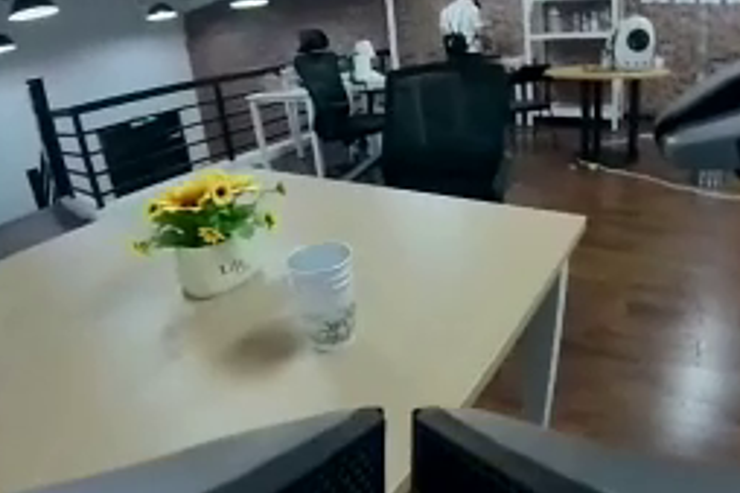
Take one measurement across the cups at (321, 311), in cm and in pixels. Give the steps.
Real size: about 11.8 cm
Endpoints: (317, 246), (325, 351)
Size in pixels = sqrt((325 - 317)^2 + (351 - 246)^2) = 105 px
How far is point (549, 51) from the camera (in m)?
4.35
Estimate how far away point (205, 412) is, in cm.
40.0
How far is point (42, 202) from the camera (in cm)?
465.6
